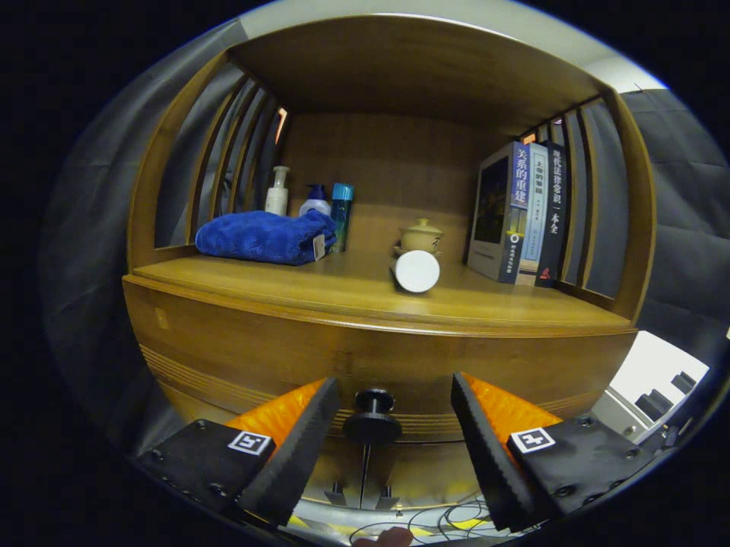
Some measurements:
Q: Is the countertop at pixel [328, 292] nearer than 30 centimeters to the camera or not?
A: yes
Q: Is the white cylinder at pixel [417, 271] nearer than 14 centimeters to the camera or not?
A: no
Q: Is point [481, 403] nearer than 7 centimeters to the camera or not?
A: no
Q: Is point [252, 191] nearer than 100 centimeters to the camera or not?
A: yes
Q: Is point [282, 319] nearer than 25 centimeters to the camera or not?
A: yes
